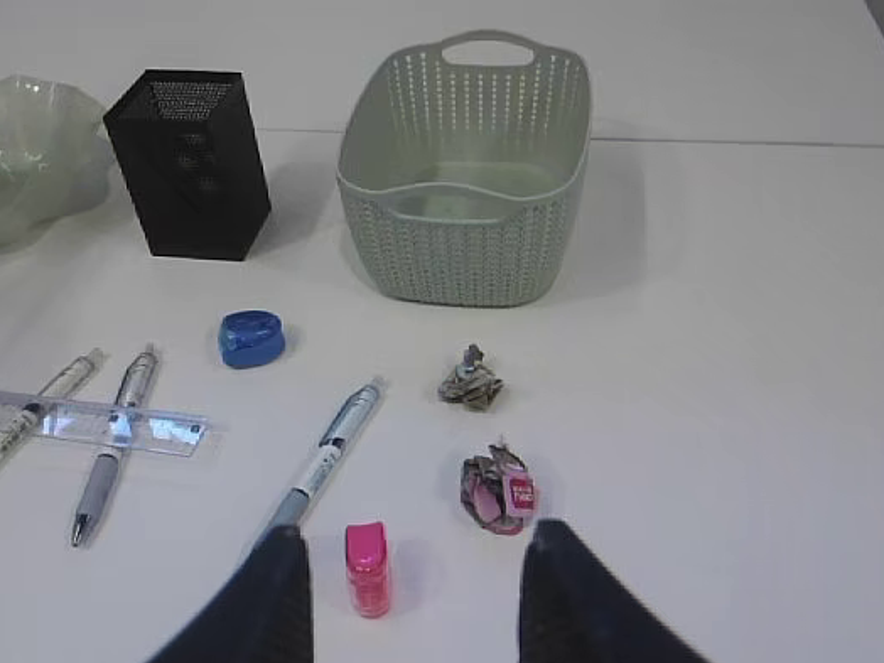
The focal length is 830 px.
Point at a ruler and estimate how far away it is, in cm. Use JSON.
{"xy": [71, 420], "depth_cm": 48.9}
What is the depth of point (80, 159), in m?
0.689
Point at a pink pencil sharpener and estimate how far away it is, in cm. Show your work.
Location: (368, 549)
Opposite edges: (363, 525), (373, 616)
Span in the image = sqrt((373 - 363)**2 + (616 - 525)**2) = 92 px
Physical span ~ 4.3 cm
Depth = focal length * physical span / span in the image = 830 * 4.3 / 92 = 38.8 cm
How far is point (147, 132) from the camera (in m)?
0.537
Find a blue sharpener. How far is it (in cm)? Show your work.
Location: (252, 336)
Opposite edges: (220, 339), (284, 339)
Span in the image = 284 - 220 = 64 px
Physical span ~ 3.9 cm
Depth = focal length * physical span / span in the image = 830 * 3.9 / 64 = 50.6 cm
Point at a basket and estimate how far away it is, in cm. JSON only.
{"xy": [461, 156], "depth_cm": 67.2}
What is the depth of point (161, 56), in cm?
86.2
